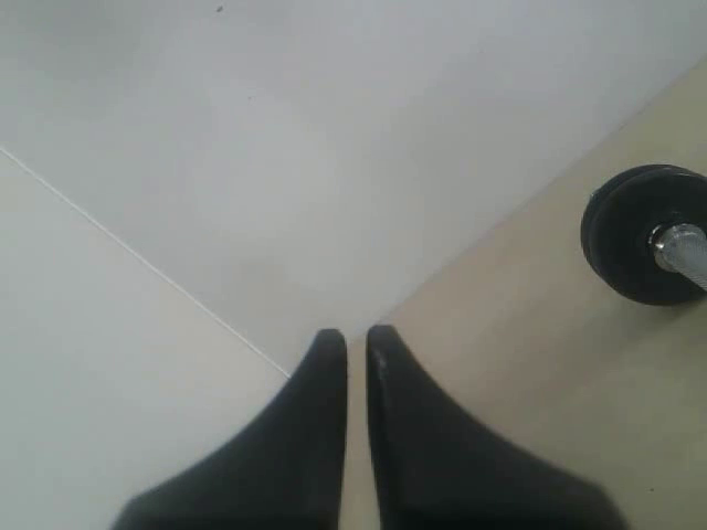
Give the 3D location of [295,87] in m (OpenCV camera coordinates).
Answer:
(-0.064, -0.175, 0.623)

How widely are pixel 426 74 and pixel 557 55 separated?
138 millimetres

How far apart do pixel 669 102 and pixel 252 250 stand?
0.508m

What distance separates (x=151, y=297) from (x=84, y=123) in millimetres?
230

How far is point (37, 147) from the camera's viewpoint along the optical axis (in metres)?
0.638

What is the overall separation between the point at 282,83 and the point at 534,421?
436 mm

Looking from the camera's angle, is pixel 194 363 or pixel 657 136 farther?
pixel 194 363

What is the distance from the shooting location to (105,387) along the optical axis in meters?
0.723

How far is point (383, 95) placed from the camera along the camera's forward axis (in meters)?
0.619

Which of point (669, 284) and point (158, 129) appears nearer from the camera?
point (669, 284)

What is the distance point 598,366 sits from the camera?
1.286 feet

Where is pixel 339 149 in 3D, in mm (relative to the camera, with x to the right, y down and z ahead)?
(-14, -109, 651)

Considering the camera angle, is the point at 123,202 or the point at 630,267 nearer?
the point at 630,267

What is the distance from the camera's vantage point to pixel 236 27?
59.6 centimetres

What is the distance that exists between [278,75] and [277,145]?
0.261 feet

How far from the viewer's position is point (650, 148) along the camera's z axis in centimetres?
55.0

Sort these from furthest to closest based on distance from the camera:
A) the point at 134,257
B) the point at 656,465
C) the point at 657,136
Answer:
1. the point at 134,257
2. the point at 657,136
3. the point at 656,465

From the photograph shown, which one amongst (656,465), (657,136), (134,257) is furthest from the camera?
(134,257)

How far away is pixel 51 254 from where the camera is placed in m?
0.683

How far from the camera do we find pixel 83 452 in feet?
2.403

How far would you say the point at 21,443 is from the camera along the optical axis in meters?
0.720

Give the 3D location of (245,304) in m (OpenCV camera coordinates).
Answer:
(-0.143, 0.086, 0.736)

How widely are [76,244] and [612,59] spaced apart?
2.159 ft
